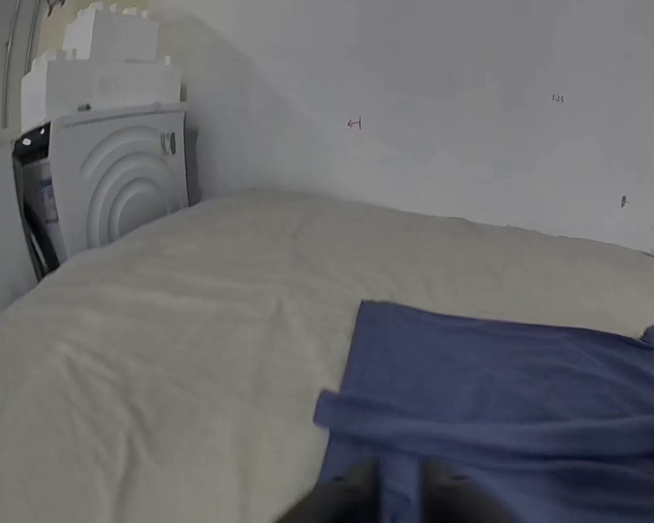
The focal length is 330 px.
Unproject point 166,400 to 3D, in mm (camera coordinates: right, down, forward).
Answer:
(-168, 130, 295)

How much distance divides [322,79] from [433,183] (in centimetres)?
51.7

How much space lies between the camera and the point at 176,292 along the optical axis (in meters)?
0.487

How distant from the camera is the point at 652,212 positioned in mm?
815

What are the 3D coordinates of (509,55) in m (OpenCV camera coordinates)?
(0.525, -0.689, 0.830)

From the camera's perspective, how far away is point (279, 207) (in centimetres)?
94.8

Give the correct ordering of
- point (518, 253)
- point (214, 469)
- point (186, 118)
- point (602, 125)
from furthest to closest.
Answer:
point (186, 118), point (602, 125), point (518, 253), point (214, 469)

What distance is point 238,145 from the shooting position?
1.207 meters

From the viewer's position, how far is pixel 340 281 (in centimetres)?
52.3

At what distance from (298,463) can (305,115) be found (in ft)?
3.595

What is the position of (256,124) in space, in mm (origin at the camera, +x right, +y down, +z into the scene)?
(-272, -500, 1161)

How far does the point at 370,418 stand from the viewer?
27.7 centimetres

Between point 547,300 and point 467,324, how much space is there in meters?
0.209

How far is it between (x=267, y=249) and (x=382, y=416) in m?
0.431

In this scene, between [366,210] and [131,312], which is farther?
[366,210]

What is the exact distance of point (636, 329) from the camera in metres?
0.391

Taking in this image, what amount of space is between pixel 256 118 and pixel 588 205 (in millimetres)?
1218

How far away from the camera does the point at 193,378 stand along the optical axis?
1.063 feet

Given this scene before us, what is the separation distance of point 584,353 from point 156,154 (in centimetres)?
121.1

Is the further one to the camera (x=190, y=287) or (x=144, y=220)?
(x=144, y=220)

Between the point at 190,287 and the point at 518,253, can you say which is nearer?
the point at 190,287

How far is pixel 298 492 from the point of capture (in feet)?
0.693

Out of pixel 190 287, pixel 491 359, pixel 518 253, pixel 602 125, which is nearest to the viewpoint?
pixel 491 359
